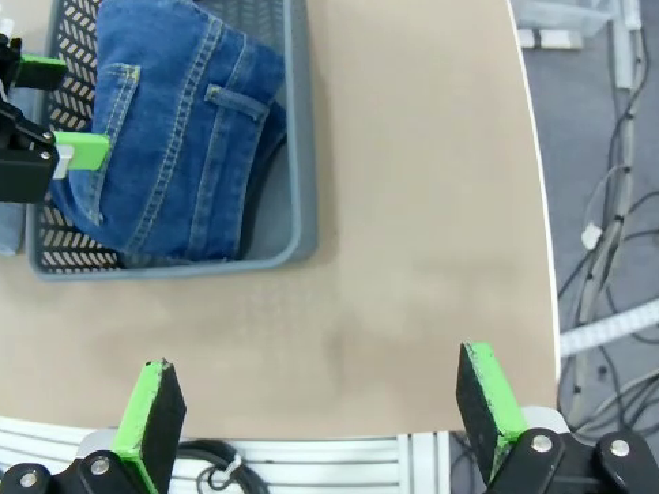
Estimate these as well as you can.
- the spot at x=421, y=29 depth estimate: 0.44 meters.
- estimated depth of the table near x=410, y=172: 0.43 meters.
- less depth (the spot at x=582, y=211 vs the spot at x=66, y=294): The spot at x=66, y=294.
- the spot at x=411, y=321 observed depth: 0.42 meters.
